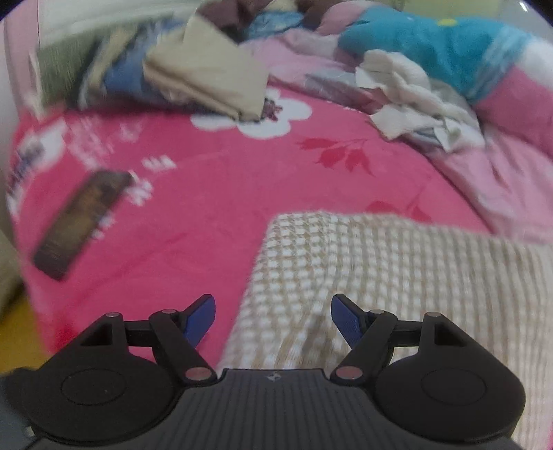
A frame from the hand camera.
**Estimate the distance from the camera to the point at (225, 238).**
The point at (225, 238) is at a depth of 252 mm.

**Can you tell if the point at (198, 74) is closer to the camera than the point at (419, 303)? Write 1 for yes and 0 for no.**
0

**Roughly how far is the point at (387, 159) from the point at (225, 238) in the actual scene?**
The straight-line distance between the point at (387, 159) and the point at (225, 238) is 327 mm.

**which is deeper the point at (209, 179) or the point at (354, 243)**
Checking the point at (209, 179) against the point at (354, 243), the farther from the camera turns out to be the point at (209, 179).

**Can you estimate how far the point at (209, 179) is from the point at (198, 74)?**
The distance of the point at (198, 74) from the point at (209, 179) is about 217 mm.

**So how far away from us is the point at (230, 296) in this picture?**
The depth of the point at (230, 296) is 215 mm.

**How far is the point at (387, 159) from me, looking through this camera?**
The photo places the point at (387, 159) at a depth of 412 mm.

